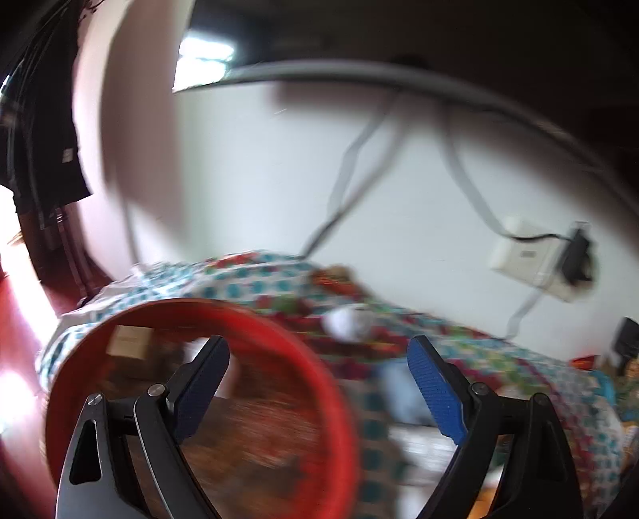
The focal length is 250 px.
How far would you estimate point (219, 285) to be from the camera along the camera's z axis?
0.33 meters

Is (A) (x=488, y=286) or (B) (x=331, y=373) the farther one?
(A) (x=488, y=286)

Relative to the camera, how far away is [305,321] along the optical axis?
0.33m

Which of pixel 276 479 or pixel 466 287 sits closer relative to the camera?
pixel 276 479

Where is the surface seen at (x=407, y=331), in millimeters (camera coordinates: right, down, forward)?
(131, 90, 338)

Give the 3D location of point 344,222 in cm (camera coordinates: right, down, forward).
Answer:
(3.9, -7.4, 36.9)

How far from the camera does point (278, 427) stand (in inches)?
7.87

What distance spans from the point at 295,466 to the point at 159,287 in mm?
520

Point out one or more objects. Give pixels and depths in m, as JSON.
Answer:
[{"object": "wall socket", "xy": [527, 256], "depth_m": 0.259}, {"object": "rolled white sock", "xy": [348, 321], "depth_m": 0.287}]

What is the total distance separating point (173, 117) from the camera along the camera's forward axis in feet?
1.30

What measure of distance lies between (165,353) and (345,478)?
0.24 meters

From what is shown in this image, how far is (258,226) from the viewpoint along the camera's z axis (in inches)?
17.29

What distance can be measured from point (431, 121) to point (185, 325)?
1.361 ft

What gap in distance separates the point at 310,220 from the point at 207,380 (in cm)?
33.6

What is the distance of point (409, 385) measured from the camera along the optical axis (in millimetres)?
213

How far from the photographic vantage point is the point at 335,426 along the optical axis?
7.45 inches

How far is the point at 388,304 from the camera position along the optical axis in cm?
39.0

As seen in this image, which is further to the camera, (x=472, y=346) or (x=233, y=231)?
(x=233, y=231)
